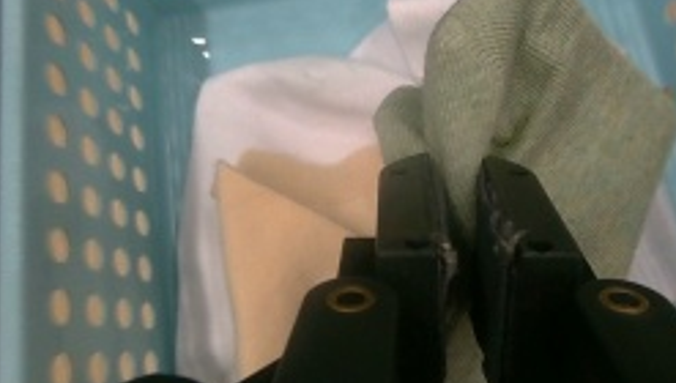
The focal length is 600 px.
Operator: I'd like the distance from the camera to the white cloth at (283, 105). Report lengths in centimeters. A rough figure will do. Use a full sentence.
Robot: The white cloth at (283, 105) has a depth from the camera of 21 centimeters.
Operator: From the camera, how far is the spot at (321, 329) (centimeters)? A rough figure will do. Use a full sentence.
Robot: Relative to the camera, the spot at (321, 329) sits at a depth of 7 centimeters.
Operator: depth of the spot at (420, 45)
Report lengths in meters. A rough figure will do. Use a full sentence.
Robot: The range from the camera to the spot at (420, 45) is 0.21 meters.
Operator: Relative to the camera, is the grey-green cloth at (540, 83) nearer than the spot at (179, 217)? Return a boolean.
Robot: true
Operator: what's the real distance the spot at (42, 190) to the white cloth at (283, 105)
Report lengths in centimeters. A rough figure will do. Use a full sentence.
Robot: The vector from the spot at (42, 190) to the white cloth at (283, 105) has a length of 9 centimeters.
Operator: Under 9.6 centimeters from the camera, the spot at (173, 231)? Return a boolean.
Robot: false
